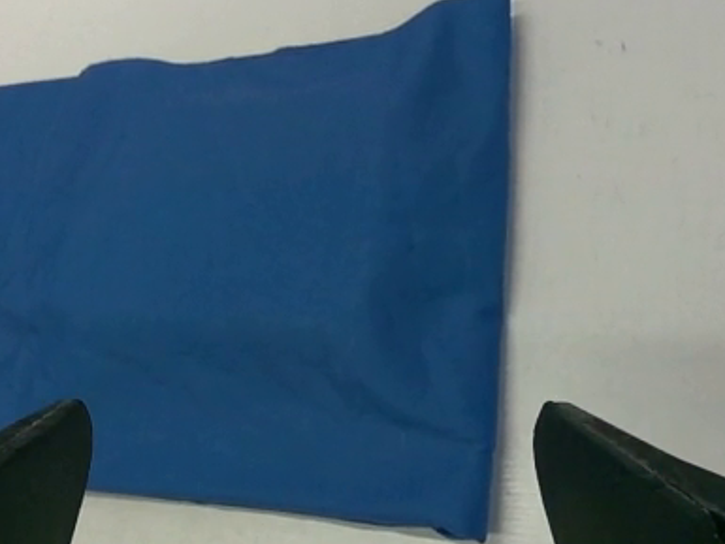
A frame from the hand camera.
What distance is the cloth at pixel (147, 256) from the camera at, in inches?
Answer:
22.2
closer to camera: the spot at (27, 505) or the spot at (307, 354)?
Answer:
spot at (27, 505)
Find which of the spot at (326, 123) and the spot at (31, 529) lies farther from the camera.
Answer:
spot at (326, 123)
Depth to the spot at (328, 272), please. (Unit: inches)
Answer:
19.6
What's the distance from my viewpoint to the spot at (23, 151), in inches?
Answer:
25.9
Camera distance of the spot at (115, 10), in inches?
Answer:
27.6
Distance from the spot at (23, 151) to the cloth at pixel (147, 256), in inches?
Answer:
7.7
